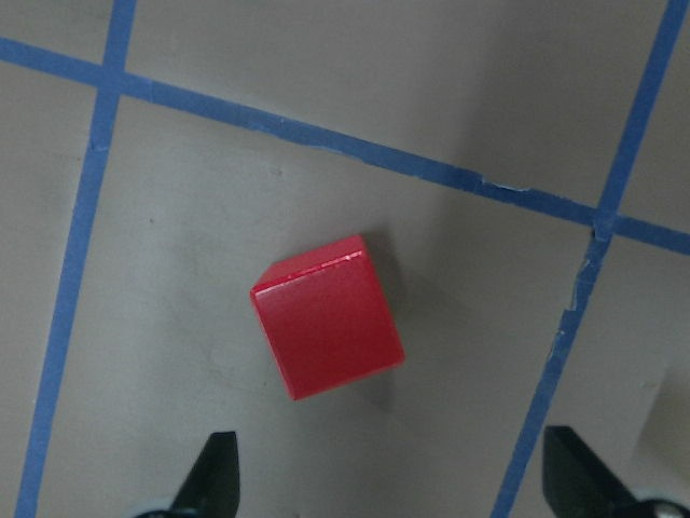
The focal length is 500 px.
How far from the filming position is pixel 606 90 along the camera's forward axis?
0.23 metres

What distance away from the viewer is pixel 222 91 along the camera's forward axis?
227 millimetres

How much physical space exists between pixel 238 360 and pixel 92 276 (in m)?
0.08

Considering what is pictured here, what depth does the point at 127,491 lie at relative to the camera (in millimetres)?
262

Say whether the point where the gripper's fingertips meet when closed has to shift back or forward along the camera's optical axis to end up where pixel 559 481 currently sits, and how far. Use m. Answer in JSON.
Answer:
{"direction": "back", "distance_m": 0.026}

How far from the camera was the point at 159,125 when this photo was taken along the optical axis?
0.23 m

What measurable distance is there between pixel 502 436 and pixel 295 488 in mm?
112

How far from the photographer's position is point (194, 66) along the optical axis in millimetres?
225

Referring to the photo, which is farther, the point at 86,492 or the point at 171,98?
the point at 86,492

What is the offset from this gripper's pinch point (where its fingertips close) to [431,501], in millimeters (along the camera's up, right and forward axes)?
(-70, 32, 105)

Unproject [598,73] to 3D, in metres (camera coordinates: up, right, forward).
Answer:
(0.086, 0.115, 0.229)

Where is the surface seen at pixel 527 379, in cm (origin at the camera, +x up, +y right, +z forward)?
(-6.0, 9.1, 25.4)

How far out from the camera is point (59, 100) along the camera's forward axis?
0.745 ft

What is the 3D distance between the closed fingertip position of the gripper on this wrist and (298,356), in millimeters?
52

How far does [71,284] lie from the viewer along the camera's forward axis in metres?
0.24

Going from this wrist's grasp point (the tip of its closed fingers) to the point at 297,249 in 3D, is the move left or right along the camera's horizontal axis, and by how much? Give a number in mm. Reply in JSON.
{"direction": "left", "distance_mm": 37}

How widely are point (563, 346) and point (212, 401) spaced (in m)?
0.18

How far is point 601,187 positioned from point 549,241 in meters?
0.04

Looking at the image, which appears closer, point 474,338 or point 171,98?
point 171,98

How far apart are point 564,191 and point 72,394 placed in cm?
26.2

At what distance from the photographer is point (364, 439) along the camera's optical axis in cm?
25.9

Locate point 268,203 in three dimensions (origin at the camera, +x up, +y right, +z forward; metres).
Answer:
(0.027, -0.037, 0.237)

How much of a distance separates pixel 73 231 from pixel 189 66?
95mm

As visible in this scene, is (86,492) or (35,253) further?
(86,492)

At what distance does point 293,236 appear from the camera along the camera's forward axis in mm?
240
